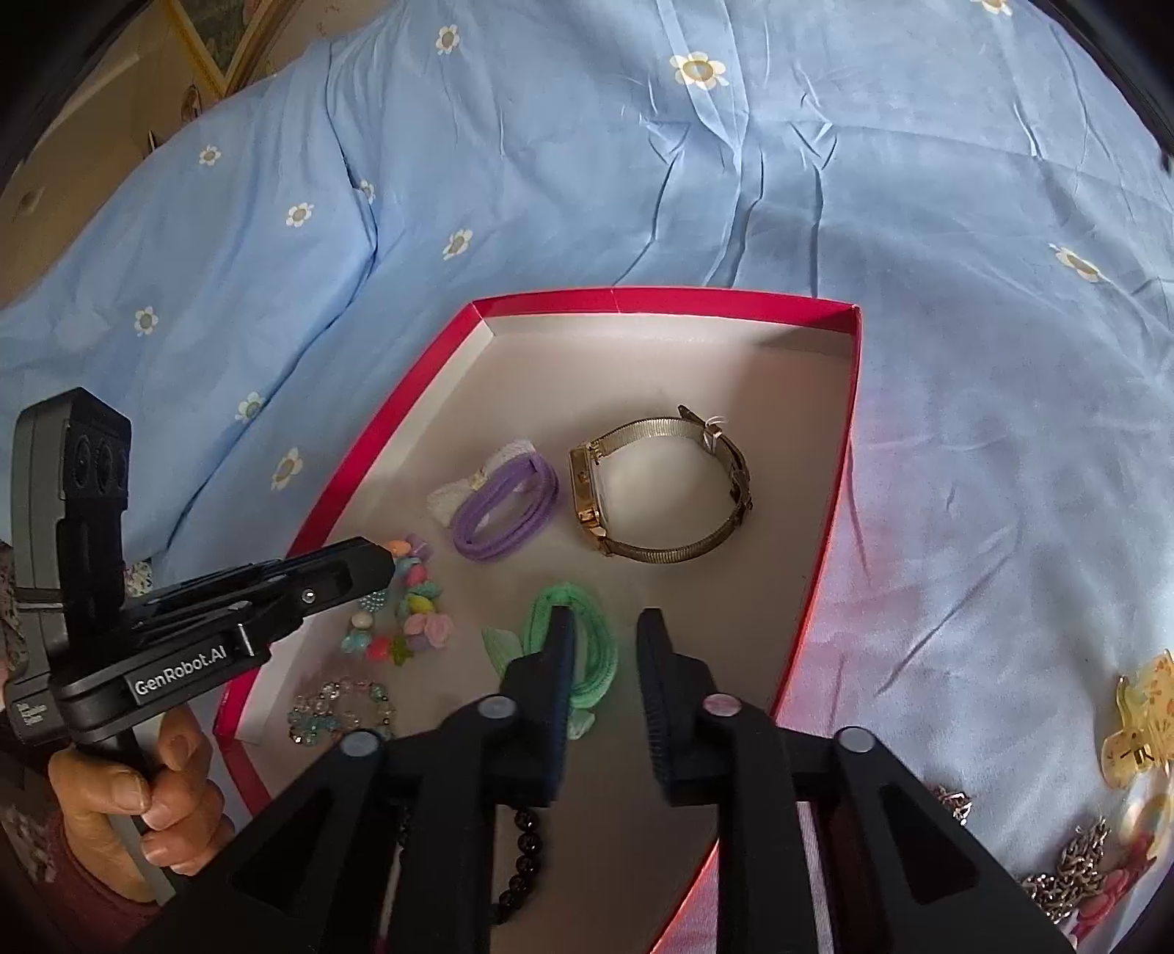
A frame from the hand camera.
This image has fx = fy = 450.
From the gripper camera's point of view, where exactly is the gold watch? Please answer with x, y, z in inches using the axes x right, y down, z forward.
-0.1, -0.6, 6.1
